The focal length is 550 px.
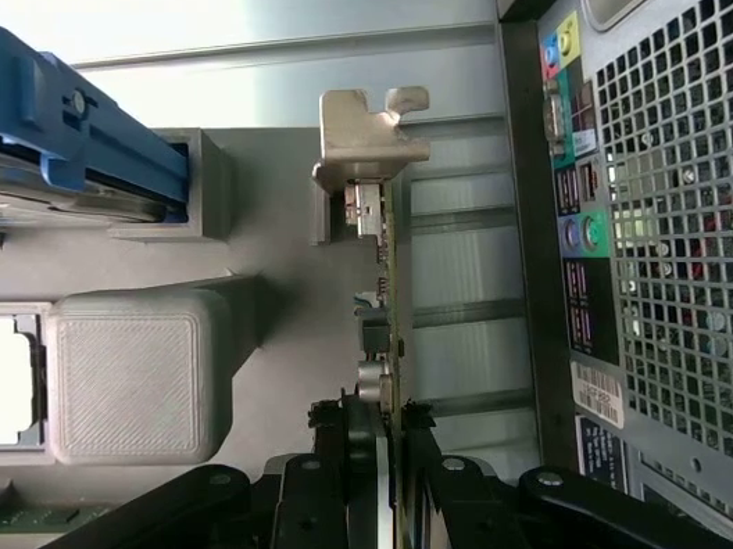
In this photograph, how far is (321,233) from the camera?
0.192 meters

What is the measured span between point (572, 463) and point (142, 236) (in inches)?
7.57

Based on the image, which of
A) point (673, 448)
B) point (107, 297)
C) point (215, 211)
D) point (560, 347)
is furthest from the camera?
point (560, 347)

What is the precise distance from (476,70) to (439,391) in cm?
13.9

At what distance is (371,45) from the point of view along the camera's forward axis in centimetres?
23.2

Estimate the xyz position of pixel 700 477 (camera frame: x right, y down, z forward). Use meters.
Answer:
(0.090, 0.055, 0.151)

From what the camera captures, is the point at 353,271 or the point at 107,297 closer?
the point at 107,297

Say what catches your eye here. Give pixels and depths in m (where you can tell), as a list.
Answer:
- silvery end bracket (369, 146): 0.132 m
- gpu (388, 305)

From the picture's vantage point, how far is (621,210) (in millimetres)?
176

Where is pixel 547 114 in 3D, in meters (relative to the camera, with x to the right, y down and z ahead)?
(0.069, -0.062, 0.211)

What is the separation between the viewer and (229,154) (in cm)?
22.5

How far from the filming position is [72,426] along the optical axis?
0.087 m

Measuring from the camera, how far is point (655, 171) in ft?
0.506

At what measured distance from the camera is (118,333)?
87 mm

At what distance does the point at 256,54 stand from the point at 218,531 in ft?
0.639

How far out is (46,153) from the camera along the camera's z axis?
92mm

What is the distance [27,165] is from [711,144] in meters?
0.148

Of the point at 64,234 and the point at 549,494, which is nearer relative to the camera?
the point at 549,494
